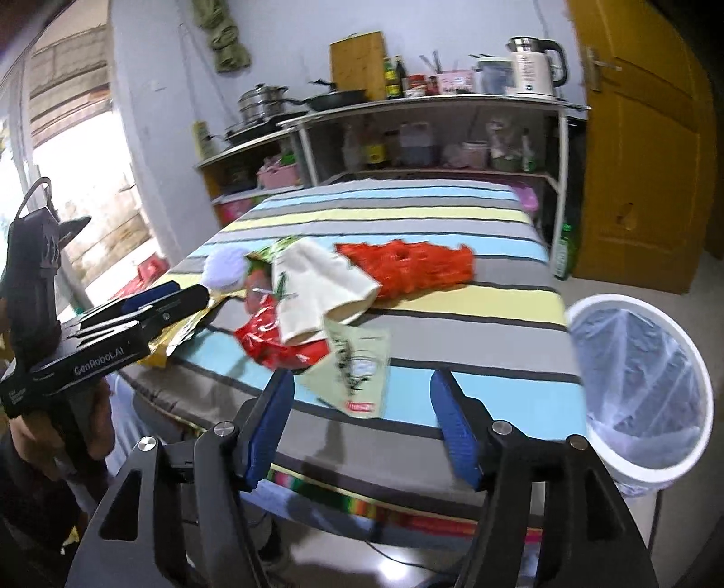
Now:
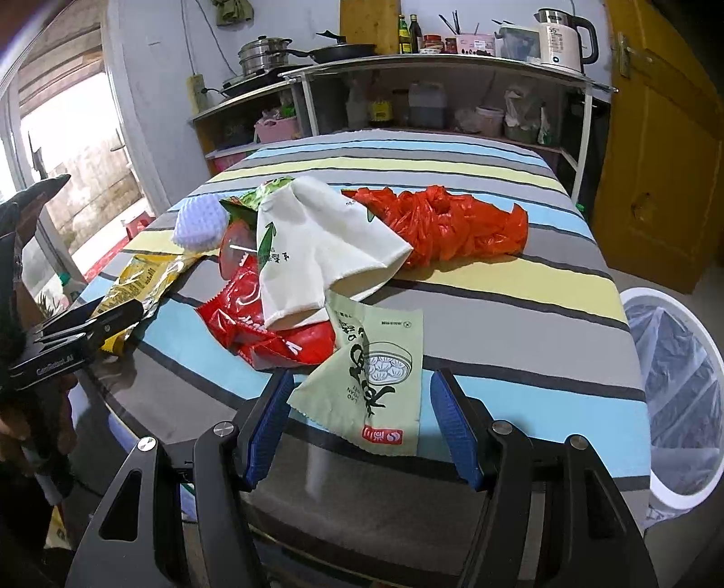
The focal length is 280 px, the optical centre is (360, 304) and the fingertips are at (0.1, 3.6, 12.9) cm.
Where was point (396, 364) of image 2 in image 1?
[371, 363]
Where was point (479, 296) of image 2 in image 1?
[434, 316]
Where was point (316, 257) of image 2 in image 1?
[315, 295]
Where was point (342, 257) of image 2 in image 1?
[333, 294]
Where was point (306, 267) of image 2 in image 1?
[308, 302]
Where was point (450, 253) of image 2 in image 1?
[411, 287]
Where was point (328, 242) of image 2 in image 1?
[323, 284]
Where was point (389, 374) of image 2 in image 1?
[366, 370]
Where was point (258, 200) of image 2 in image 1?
[271, 254]
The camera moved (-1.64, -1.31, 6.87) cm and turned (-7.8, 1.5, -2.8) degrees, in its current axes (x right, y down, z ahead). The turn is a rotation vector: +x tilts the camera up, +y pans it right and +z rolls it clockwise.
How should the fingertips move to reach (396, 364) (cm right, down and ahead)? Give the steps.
Same point in image 1: (371, 363)
Lens distortion: small
With the camera's turn undone = (371, 363) rotated by (7.8, -1.5, 2.8) degrees = (362, 324)
Disparity in y = 324 - 364 = -40 px
Pixels from centre = 324 - 304 = 20 px
Depth = (focal length × move down - pixels from centre × move ahead) / disparity = (280 × (-1.31) - 20 × 6.87) / (-40) = (-366.8 - 137.4) / (-40) = -504.2 / (-40) = 12.6 cm
Right of the camera = (x - centre x) × depth / focal length = (396 - 360) × 12.6 / 280 = 1.6 cm
Down from the camera = (y - centre y) × depth / focal length = (364 - 304) × 12.6 / 280 = 2.7 cm
Offset = (right, down, depth) - fingertips = (1.6, 2.7, 12.6) - (0.1, 3.6, 12.9) = (1.5, -0.9, -0.3) cm
Between the fingers? yes
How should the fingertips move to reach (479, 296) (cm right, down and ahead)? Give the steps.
Same point in image 1: (434, 316)
Lens distortion: too large to triangulate
Depth by eye ≈ 15.5 cm
Right of the camera ≈ 7.1 cm
Down from the camera ≈ -0.4 cm
Offset = (right, down, depth) - fingertips = (7.1, -0.4, 15.5) - (0.1, 3.6, 12.9) = (7.0, -4.0, 2.6) cm
Between the fingers? no
